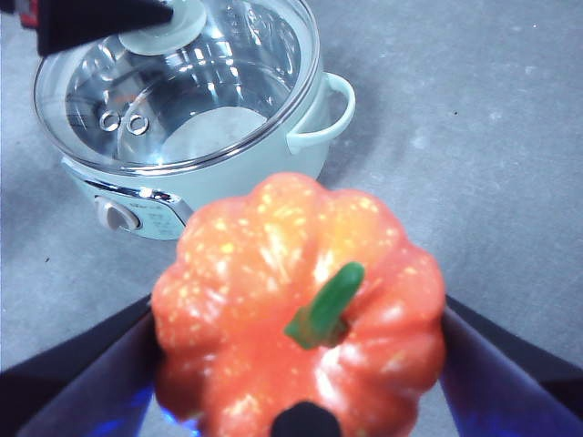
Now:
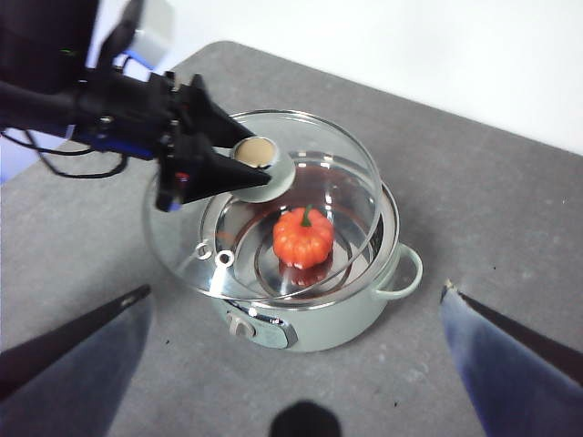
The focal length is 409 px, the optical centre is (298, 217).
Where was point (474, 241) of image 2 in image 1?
[429, 86]
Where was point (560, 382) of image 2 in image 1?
on the gripper
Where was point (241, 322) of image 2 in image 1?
[112, 207]
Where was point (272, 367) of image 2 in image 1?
hidden
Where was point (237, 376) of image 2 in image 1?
[139, 286]
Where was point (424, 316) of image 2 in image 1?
[372, 181]
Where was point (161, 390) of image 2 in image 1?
[42, 317]
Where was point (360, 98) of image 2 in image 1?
out of view
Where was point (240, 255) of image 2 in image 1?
[123, 135]
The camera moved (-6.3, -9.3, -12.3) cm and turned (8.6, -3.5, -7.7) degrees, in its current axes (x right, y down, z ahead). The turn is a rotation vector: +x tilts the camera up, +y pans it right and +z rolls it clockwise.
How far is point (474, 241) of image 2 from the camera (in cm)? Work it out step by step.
In image 1: (429, 86)
Lens distortion: small
Corrected for the turn = (429, 86) rotated by (-8.6, 3.5, 7.7) degrees = (465, 169)
Disparity in y = 169 - 241 = -72 px
Pixels from centre = 169 - 217 = -48 px
Depth = (focal length * move down - pixels from centre * move ahead) / disparity = (409 * (-9.3) - (-48) * (-12.3)) / (-72) = (-3803.7 - 590.4) / (-72) = -4394.1 / (-72) = 61.0 cm
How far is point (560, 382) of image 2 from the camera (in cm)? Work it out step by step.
In image 1: it moves with the camera, so can't triangulate
Estimated depth ~ 8.1 cm
